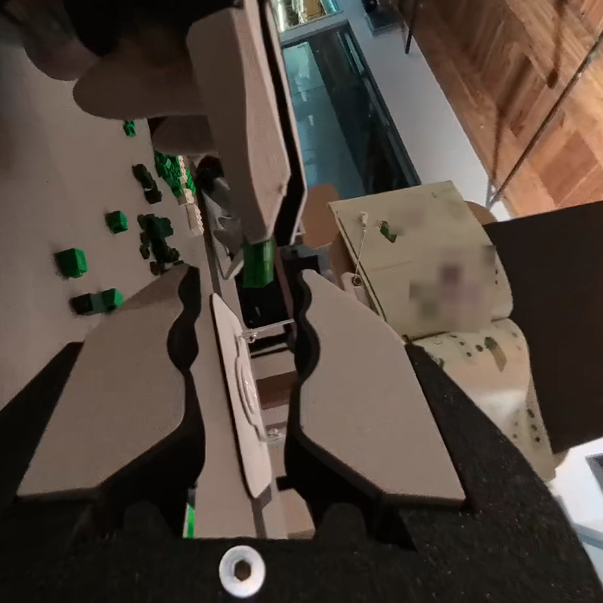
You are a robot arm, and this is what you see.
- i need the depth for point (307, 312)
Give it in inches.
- 4.1 inches
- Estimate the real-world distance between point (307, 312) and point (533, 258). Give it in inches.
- 20.9 inches
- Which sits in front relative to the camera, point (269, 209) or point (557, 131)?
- Point (269, 209)
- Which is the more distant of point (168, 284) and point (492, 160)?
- Point (492, 160)
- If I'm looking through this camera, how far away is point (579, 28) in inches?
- 132.0 inches
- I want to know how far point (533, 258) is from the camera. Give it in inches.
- 21.6 inches
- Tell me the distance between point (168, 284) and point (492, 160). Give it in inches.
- 197.5 inches
